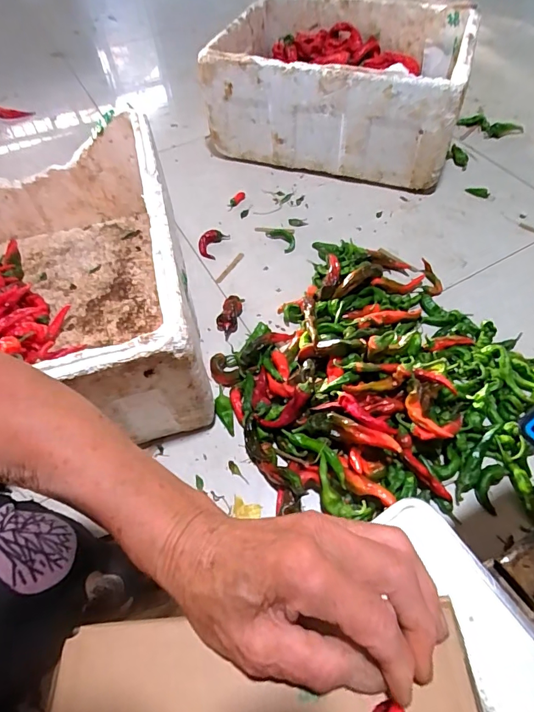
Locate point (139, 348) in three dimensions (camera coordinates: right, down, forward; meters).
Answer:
(-0.151, -0.010, 0.505)

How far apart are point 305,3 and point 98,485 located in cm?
161.0

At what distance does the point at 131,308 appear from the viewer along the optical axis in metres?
0.83

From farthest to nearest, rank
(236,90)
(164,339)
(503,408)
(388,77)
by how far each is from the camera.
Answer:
(236,90)
(388,77)
(503,408)
(164,339)

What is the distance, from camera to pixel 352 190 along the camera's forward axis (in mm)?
1050

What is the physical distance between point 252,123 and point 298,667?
3.692ft

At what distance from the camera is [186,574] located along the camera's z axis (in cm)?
22.5

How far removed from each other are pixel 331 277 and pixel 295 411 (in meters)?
0.30

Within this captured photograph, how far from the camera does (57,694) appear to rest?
225mm

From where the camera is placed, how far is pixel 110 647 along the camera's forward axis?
0.23m

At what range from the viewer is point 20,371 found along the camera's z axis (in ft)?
0.94

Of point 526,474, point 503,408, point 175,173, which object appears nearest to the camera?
point 526,474

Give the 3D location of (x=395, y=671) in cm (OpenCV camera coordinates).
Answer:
(6.0, 14.6, 20.0)

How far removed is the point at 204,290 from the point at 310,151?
0.50m

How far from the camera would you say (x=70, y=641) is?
236 millimetres

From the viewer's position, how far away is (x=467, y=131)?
3.996ft

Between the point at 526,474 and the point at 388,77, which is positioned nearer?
the point at 526,474

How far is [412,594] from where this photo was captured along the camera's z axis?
20.9 centimetres

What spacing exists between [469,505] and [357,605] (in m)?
0.51

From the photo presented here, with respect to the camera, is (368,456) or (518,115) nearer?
(368,456)

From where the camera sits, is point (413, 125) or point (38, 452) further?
point (413, 125)

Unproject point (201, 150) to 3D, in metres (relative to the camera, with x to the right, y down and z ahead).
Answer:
(-0.187, -0.586, 1.184)

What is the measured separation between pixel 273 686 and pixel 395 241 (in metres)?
0.92
